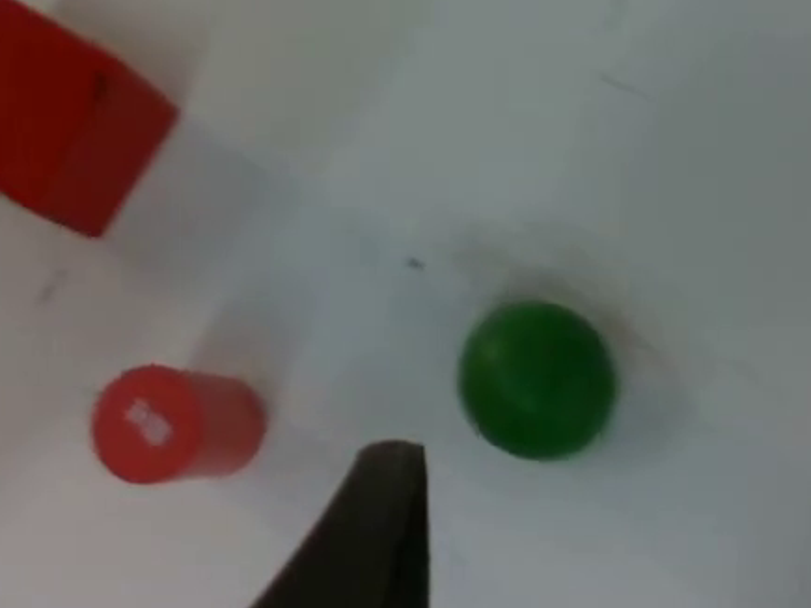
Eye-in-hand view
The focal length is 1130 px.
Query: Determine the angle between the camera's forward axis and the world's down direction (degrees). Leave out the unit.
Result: 12
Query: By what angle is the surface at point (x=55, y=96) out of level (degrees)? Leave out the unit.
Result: 3
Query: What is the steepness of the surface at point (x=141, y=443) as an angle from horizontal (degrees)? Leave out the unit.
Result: 4
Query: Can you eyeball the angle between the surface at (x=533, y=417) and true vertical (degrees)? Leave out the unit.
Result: 52
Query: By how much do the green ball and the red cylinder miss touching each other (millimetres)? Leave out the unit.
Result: 60
